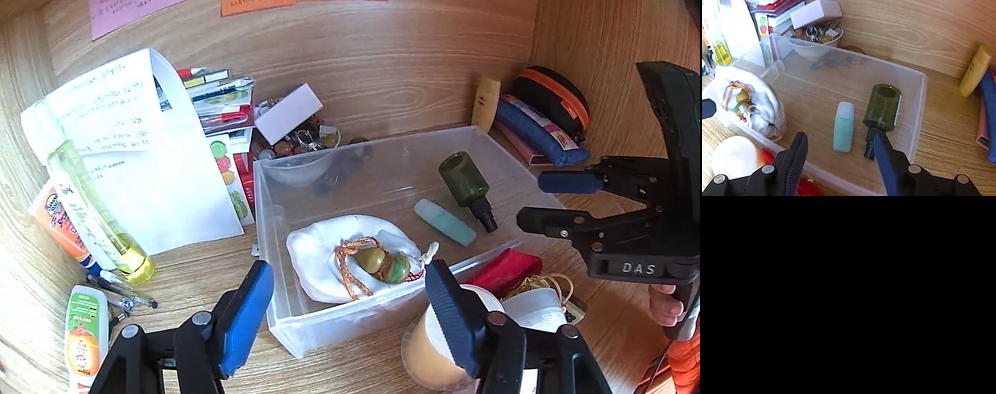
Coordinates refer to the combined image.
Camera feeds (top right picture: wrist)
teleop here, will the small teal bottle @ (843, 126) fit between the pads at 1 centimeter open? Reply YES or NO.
NO
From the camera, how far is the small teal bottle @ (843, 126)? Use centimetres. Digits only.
21.6
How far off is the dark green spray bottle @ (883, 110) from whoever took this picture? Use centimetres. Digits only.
20.2
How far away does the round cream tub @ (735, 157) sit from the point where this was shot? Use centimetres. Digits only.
13.2
